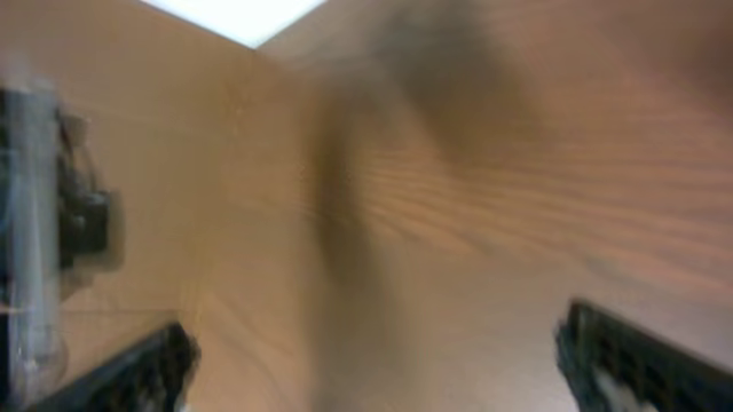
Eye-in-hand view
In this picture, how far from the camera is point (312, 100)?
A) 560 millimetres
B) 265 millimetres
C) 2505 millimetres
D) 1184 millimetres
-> A) 560 millimetres
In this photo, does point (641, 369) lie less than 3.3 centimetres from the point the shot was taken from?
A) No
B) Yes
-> A) No
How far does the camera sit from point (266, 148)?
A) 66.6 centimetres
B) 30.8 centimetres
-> A) 66.6 centimetres
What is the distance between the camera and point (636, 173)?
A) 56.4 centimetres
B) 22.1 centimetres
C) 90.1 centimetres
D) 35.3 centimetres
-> B) 22.1 centimetres
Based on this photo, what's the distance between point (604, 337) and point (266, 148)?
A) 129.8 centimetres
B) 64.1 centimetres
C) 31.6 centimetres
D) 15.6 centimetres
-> B) 64.1 centimetres
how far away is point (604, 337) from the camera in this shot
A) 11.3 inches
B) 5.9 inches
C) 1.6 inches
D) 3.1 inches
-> D) 3.1 inches
